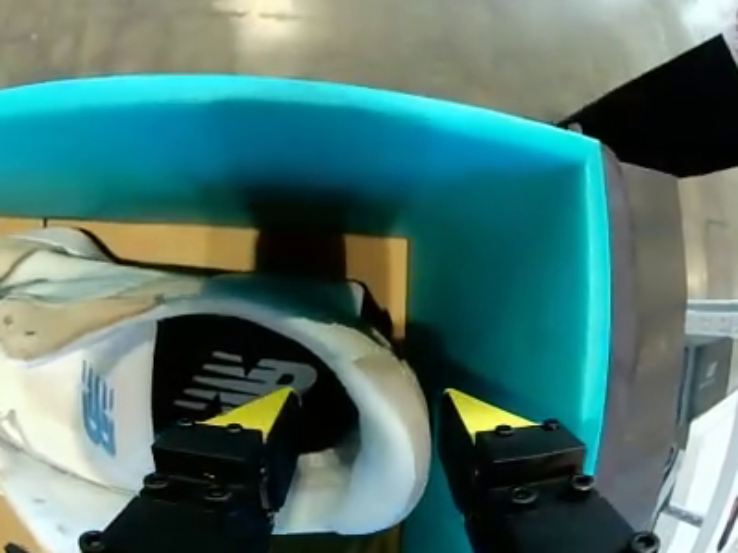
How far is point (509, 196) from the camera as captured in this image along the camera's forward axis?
0.385 ft

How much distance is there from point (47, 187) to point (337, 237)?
14.2cm

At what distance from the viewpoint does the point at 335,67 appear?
3.326 ft

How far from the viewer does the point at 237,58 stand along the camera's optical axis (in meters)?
0.938

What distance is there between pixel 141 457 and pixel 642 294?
0.358 metres

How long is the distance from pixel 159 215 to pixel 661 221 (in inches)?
15.55

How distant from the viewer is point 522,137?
0.083 m

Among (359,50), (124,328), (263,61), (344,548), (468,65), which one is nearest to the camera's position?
(124,328)

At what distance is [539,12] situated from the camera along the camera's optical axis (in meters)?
1.233

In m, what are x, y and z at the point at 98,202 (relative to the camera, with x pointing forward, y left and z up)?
(0.130, 0.111, 0.028)

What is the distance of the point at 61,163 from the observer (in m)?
0.084

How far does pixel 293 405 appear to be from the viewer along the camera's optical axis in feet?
0.368

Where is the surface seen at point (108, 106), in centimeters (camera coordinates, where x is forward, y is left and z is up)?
(5.9, 5.2, 3.3)

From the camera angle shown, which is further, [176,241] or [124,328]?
[176,241]

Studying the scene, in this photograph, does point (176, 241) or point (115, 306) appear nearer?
point (115, 306)

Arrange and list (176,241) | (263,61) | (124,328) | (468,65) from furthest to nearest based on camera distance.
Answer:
(468,65) > (263,61) > (176,241) > (124,328)

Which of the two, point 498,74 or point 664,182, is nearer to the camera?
point 664,182

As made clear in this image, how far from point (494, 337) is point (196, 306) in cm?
9.8

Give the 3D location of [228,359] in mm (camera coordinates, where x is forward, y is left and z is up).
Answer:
(152, 58, -35)

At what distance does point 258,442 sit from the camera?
83 millimetres

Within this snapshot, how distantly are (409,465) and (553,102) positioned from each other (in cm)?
149.5

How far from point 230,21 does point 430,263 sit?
114.6 centimetres

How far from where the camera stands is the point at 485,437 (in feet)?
0.274
